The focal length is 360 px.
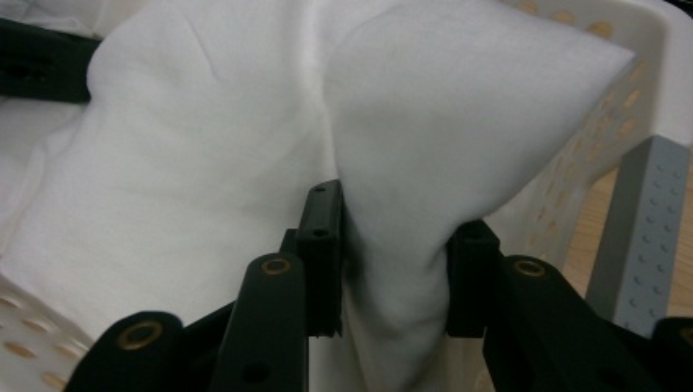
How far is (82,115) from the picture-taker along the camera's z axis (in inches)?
5.77

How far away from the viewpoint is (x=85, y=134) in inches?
5.35

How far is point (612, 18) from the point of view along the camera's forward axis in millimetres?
145

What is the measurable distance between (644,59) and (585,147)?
3.6 centimetres

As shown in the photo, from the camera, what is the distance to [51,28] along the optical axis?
0.476ft

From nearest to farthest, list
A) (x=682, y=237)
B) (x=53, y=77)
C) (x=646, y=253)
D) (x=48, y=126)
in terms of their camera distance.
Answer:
(x=646, y=253)
(x=53, y=77)
(x=48, y=126)
(x=682, y=237)

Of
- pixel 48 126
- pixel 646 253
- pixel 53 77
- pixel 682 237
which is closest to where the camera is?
pixel 646 253

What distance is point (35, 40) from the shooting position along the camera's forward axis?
0.120 meters

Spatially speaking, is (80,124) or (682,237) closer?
(80,124)

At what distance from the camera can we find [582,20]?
0.496ft

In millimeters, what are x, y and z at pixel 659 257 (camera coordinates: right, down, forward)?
(78, 15, 88)

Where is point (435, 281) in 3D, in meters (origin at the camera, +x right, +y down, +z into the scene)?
(0.020, 0.019, 0.079)

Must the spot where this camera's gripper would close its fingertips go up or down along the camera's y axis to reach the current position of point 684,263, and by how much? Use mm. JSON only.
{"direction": "down", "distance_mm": 26}

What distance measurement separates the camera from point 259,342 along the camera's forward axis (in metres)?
0.051

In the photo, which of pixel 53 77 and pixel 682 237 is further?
pixel 682 237

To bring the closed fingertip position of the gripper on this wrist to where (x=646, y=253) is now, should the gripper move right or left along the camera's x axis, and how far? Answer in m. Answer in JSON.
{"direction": "right", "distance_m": 0.066}

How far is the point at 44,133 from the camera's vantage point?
0.147 meters

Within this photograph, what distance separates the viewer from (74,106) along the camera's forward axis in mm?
151

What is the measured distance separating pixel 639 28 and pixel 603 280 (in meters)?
0.111

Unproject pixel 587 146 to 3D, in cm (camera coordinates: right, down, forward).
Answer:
(9.8, -2.0, 14.3)

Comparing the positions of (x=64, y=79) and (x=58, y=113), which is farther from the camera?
(x=58, y=113)

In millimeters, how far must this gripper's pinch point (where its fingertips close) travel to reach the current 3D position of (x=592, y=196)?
142

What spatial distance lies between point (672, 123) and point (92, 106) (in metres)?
0.201

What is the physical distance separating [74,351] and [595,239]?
24.5 cm

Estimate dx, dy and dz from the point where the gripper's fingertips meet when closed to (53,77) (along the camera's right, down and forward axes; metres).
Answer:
(-0.113, -0.049, 0.014)
